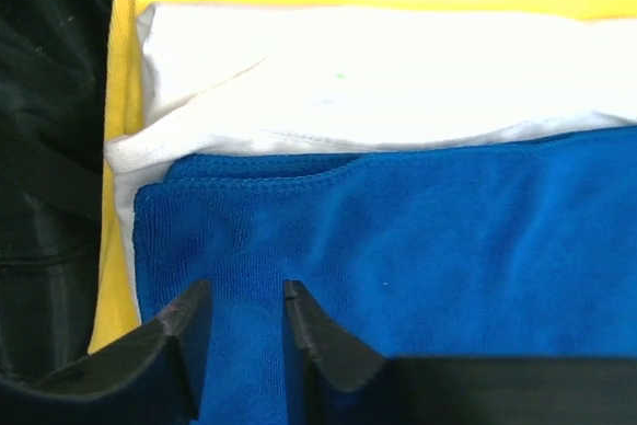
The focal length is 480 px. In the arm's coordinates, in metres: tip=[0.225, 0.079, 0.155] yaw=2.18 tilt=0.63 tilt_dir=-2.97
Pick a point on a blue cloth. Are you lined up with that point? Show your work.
Blue cloth: at (533, 248)
Spot straight below the gripper: (217, 249)
Error right in the image ≈ 0.148 m
Error up in the image ≈ -0.011 m
Image right, in the arm's axes = (cos(yaw), sin(yaw)) = (cos(2.18), sin(2.18)) = (-0.572, 0.820)
Image up, in the arm's axes = (-sin(yaw), cos(yaw)) = (-0.820, -0.572)
Move = error right × image right + error up × image up = 0.148 × (-0.572, 0.820) + (-0.011) × (-0.820, -0.572) = (-0.076, 0.128) m
New position = tip + move = (0.225, 0.079) + (-0.076, 0.128) = (0.149, 0.207) m
Length of the move = √((-0.076)² + 0.128²) = 0.149 m
Lined up (within 0.02 m)? 0.149 ≥ 0.02, so no
